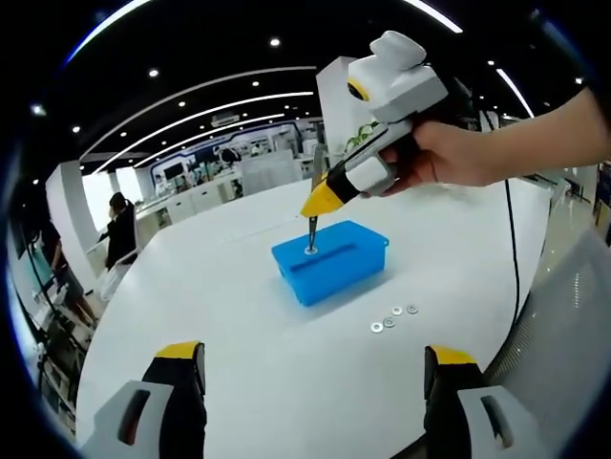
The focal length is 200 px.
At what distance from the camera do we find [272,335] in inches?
9.96

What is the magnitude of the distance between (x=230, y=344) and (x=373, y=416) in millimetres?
208

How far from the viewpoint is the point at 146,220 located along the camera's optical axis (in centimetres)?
257.5

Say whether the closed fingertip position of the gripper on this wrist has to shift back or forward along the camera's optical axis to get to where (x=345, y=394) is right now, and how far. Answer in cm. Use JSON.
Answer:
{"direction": "forward", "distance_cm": 5.3}

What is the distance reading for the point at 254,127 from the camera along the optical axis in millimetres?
4421

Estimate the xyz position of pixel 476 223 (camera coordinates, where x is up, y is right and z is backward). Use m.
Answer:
(0.065, 0.433, -0.415)

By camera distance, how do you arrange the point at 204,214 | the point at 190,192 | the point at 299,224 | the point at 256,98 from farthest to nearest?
the point at 256,98 > the point at 190,192 > the point at 204,214 > the point at 299,224

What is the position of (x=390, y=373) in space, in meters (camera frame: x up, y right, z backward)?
(-0.137, 0.081, -0.178)

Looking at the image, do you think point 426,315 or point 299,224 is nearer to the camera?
point 426,315

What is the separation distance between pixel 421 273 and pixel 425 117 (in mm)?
257

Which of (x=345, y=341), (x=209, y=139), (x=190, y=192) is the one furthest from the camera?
(x=209, y=139)

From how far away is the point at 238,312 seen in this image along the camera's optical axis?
300 mm

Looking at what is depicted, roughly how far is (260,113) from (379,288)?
5.564 metres

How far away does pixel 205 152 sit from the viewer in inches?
168.29

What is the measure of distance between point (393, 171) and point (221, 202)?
268.8cm

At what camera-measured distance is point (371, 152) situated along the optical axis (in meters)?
0.139

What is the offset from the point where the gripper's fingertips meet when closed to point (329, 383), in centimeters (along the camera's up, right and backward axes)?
(-8.9, 1.1, -6.7)

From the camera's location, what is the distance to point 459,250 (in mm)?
339

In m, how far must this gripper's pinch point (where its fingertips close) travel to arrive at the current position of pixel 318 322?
0.153

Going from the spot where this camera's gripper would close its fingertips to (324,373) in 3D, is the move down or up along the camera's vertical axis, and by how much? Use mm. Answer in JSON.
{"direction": "down", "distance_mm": 83}

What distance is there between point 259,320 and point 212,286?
16.1 centimetres

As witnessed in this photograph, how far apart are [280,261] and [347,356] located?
0.174 m

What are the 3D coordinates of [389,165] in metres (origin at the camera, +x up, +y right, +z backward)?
(0.065, 0.058, -0.145)

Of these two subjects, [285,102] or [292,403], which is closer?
[292,403]

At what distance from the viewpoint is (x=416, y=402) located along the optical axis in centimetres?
14.0

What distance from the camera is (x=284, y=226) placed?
0.571m

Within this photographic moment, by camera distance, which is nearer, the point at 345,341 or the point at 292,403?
the point at 292,403
